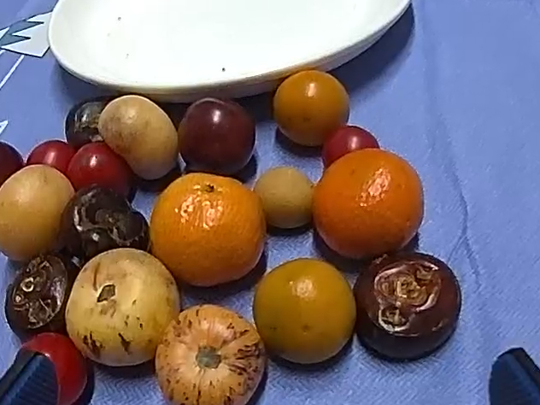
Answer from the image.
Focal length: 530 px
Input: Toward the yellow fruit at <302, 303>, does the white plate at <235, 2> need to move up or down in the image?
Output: down
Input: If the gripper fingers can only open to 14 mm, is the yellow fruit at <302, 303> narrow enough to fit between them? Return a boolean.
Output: false
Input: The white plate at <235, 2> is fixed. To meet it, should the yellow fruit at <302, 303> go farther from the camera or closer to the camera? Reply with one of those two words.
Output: farther
